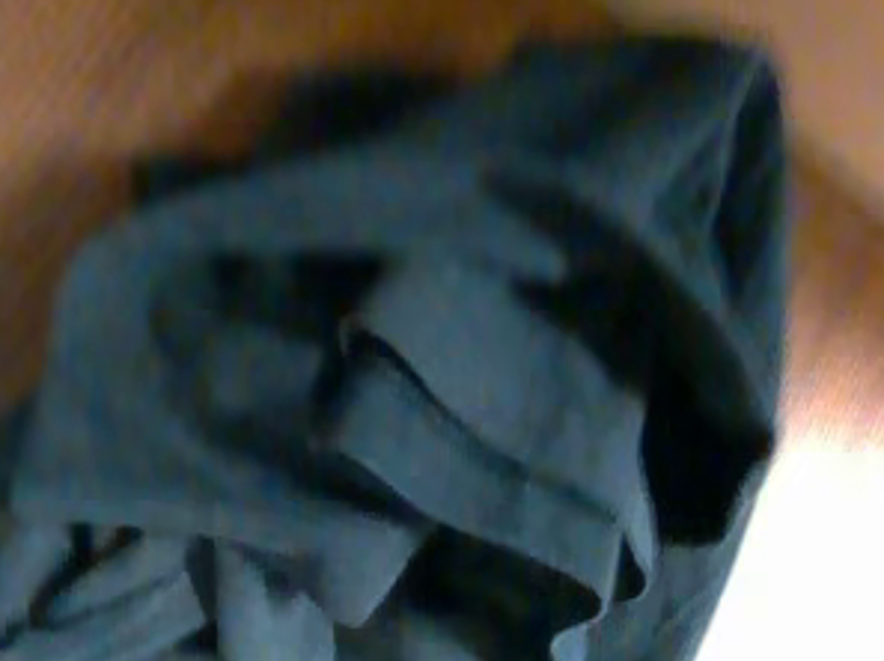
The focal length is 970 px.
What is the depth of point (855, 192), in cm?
36.4
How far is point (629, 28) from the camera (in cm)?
35.0
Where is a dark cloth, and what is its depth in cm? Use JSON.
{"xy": [302, 638], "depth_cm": 25.5}
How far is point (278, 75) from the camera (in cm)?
31.6
